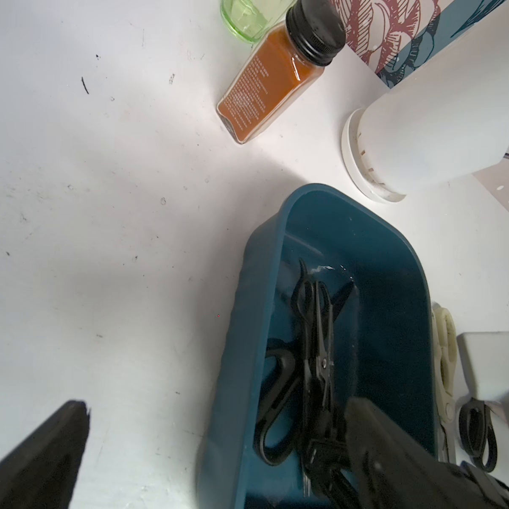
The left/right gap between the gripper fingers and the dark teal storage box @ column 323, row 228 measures 9.3 centimeters right.
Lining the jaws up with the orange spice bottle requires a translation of 4.9 centimeters right and 10.9 centimeters up.
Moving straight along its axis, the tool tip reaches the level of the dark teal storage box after 17.3 centimeters.
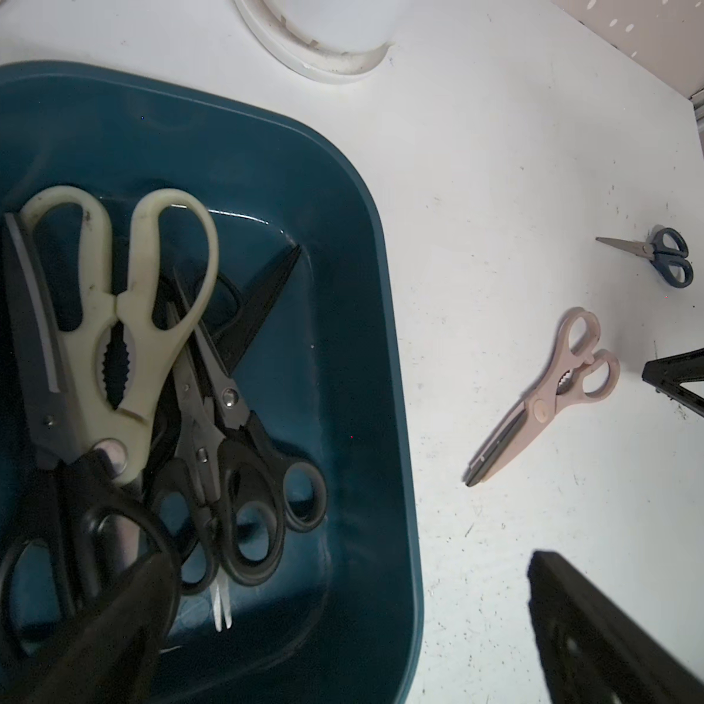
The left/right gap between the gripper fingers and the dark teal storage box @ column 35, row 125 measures 11.7 centimeters left.
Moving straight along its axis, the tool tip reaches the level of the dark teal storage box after 10.1 centimeters.
